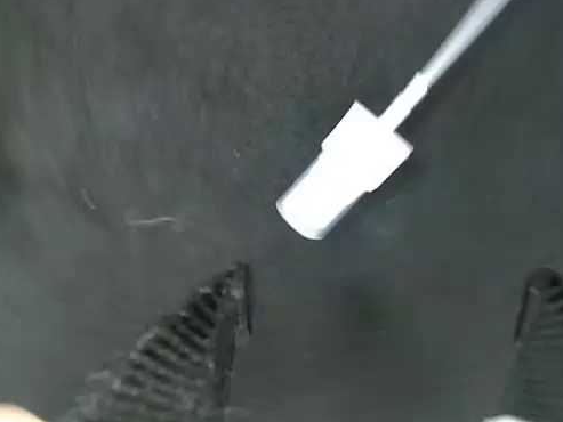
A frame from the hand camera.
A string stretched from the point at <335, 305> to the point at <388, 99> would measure 7.7 cm.
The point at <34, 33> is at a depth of 15.1 cm.
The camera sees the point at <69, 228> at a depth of 17.3 cm.
